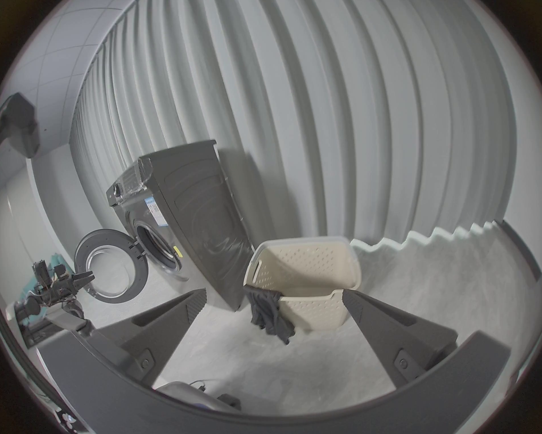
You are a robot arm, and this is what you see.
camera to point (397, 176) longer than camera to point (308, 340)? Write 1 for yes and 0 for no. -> 1
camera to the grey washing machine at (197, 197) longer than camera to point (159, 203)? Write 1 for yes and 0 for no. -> 1
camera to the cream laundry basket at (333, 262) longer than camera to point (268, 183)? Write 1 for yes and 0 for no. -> 0
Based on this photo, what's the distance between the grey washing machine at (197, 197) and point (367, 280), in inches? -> 36.8
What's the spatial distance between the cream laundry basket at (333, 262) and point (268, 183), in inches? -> 21.4
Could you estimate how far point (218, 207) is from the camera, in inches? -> 26.7
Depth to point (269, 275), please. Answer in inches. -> 26.3
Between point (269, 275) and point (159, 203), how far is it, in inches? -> 21.3
